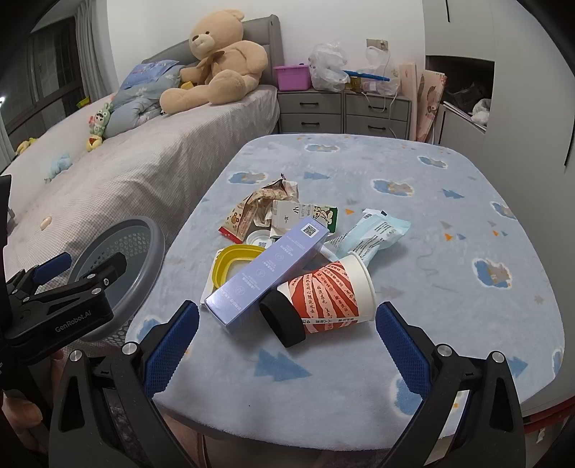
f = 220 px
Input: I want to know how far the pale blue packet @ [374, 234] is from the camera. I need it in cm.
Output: approximately 25 centimetres
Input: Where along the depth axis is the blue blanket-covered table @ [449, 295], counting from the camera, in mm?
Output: approximately 216 millimetres
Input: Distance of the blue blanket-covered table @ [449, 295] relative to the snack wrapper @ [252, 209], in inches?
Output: approximately 12 inches
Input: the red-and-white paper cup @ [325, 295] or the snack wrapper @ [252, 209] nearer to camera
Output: the red-and-white paper cup
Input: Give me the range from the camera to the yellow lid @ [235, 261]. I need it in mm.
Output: approximately 289 millimetres
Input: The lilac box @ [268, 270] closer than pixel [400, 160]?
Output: yes
